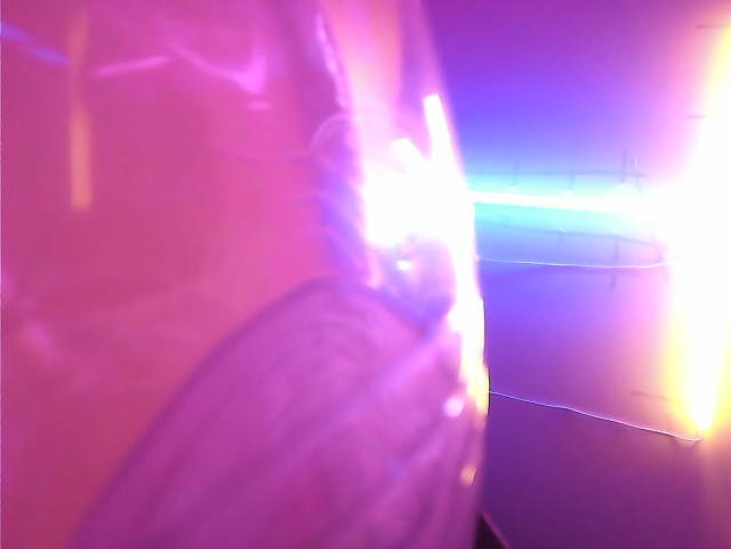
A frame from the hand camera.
Along the viewing direction, how far away is the surface at 580,334? Give it in metres. Answer in JSON. -> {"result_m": 1.55}
How far back from the lens is the surface at 515,379? Give it in metres. Answer in JSON. -> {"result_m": 1.60}
How far into the scene is the surface at 645,66, counting from the camera? Give it in metres. Answer in JSON. -> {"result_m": 1.50}
